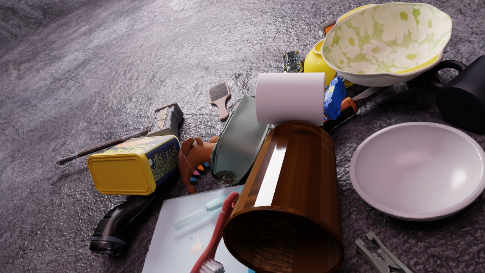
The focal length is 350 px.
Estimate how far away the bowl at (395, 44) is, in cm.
55.6
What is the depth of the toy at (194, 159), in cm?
61.3
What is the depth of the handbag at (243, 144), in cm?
56.5
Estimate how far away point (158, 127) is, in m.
0.756
